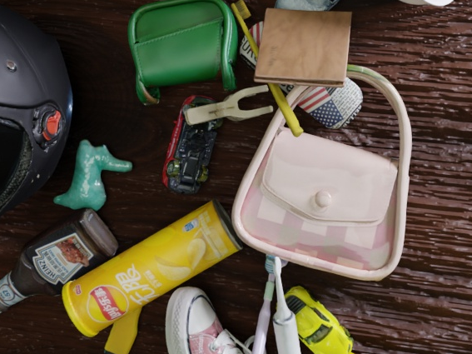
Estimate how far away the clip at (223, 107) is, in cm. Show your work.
Opposite edges: (184, 112), (267, 91)
True size across the view ≈ 10.0 cm
Apparent size = √((267 - 184)² + (112 - 91)²) = 86 px
Focal length ≈ 760 px
Depth = focal length · true size / apparent size = 760 · 10.0 / 86 = 88.4 cm
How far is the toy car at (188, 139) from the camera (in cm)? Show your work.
Opposite edges: (205, 96), (179, 193)
True size across the view ≈ 12.1 cm
Apparent size = √((205 - 179)² + (193 - 96)²) = 100 px
Depth = focal length · true size / apparent size = 760 · 12.1 / 100 = 92.0 cm
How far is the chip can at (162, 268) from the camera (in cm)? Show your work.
Opposite edges: (68, 316), (229, 224)
True size across the view ≈ 22.1 cm
Apparent size = √((229 - 68)² + (316 - 224)²) = 185 px
Depth = focal length · true size / apparent size = 760 · 22.1 / 185 = 90.8 cm
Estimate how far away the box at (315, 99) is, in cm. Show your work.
Opposite edges: (241, 40), (356, 115)
True size across the view ≈ 16.2 cm
Apparent size = √((356 - 241)² + (115 - 40)²) = 137 px
Depth = focal length · true size / apparent size = 760 · 16.2 / 137 = 89.9 cm
